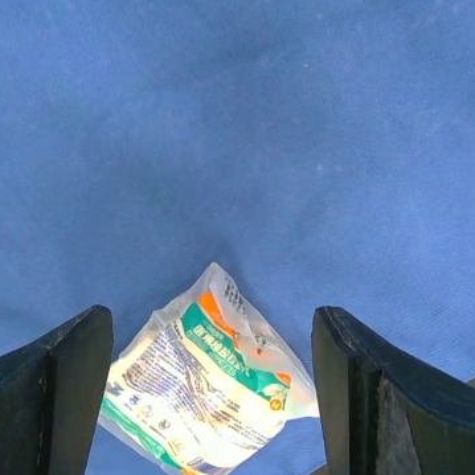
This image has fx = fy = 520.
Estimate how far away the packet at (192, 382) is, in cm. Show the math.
True span ≈ 7.6 cm
Opposite edges: (145, 326), (252, 453)
Span in pixels = sqrt((252 - 145)^2 + (453 - 326)^2) = 166 px
Distance = focal length * true span / span in pixels = 520 * 7.6 / 166 = 23.8 cm
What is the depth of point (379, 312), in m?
0.229
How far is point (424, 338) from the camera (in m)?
0.234
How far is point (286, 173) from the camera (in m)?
0.204
